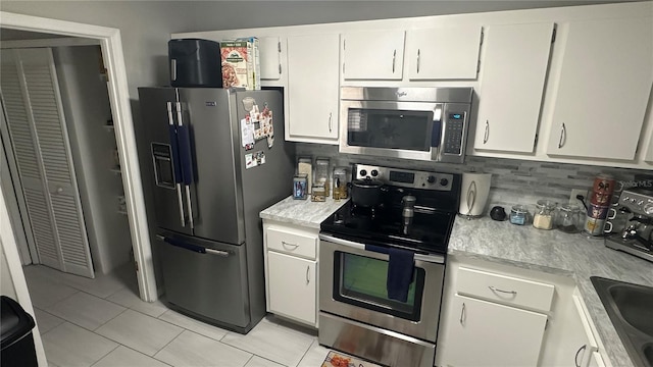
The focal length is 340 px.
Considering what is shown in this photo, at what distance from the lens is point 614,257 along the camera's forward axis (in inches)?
65.0

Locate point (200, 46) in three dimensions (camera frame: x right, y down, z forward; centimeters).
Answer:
(-80, -87, 212)

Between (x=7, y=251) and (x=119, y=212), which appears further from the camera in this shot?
(x=119, y=212)

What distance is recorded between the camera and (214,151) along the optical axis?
2.02 m

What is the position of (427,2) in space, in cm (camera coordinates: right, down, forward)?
(64, -115, 212)

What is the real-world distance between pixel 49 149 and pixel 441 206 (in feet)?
10.4

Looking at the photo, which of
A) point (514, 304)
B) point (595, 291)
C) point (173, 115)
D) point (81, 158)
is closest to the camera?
point (595, 291)

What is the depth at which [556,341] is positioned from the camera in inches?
62.9

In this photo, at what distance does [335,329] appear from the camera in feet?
7.04

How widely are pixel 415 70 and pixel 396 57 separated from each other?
0.14 metres

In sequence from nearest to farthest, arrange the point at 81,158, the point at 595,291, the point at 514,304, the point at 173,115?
the point at 595,291, the point at 514,304, the point at 173,115, the point at 81,158

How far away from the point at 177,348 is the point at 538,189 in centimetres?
252

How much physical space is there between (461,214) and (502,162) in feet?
1.34

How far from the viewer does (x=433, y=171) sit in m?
2.23

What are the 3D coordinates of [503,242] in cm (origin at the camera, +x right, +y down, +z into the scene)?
(95, 32, 180)

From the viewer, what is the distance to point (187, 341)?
228cm

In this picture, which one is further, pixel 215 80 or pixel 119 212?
pixel 119 212

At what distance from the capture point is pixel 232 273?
221cm

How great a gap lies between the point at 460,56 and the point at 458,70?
7cm

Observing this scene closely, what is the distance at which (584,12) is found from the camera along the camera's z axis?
156cm

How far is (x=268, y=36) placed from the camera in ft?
7.25

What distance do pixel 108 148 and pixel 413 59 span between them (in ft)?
9.00

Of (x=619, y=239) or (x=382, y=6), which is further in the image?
(x=382, y=6)
